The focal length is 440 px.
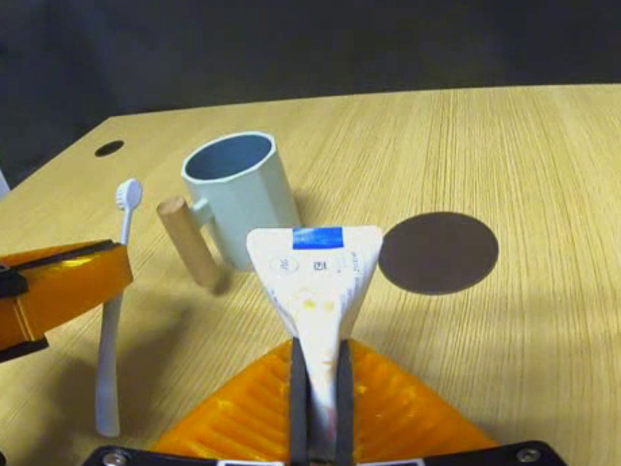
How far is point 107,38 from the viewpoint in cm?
60.6

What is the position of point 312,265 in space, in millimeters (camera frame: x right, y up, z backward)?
(1, -13, -155)

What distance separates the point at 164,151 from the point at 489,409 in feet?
1.72

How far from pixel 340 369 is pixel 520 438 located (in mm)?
135

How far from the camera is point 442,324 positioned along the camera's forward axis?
0.26 m

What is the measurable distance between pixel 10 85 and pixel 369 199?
0.78 metres

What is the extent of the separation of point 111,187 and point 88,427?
1.208 ft

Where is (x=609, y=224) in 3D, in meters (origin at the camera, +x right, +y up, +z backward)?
(0.223, -0.004, -0.267)

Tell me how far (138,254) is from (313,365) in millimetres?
305

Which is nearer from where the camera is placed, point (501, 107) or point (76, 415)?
point (76, 415)

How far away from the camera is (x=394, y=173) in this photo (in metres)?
0.39

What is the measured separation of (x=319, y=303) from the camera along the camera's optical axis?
0.483ft

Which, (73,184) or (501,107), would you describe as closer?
(501,107)

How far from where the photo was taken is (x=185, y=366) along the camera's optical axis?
0.28 meters

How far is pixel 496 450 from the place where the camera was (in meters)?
0.07

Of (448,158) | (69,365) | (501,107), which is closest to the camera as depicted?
(69,365)

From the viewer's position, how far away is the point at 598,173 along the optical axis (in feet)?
1.02

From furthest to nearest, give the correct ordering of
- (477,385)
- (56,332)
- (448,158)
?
(448,158), (56,332), (477,385)

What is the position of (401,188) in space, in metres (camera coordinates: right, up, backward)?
(0.081, 0.044, -0.374)

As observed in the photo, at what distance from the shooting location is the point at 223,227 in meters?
0.31

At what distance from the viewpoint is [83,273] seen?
207 millimetres

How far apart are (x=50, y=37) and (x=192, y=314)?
703 millimetres

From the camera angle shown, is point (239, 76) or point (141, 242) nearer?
point (141, 242)
